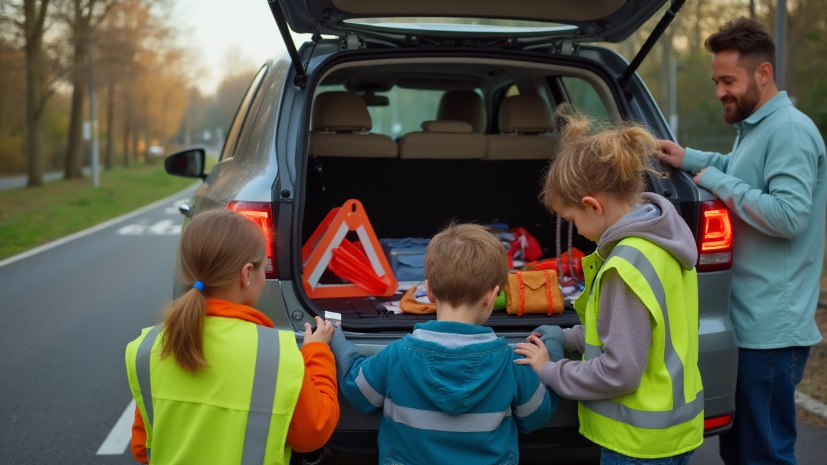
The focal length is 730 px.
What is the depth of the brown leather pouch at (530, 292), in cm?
290.8
